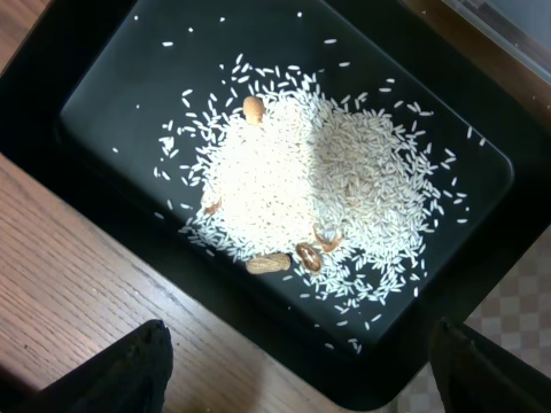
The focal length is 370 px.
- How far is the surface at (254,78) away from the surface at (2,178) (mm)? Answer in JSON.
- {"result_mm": 172}
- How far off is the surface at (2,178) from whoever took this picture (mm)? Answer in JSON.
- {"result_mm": 245}
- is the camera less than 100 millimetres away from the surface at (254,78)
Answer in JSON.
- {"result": false}
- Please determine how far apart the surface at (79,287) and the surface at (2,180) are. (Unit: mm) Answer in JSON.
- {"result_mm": 83}
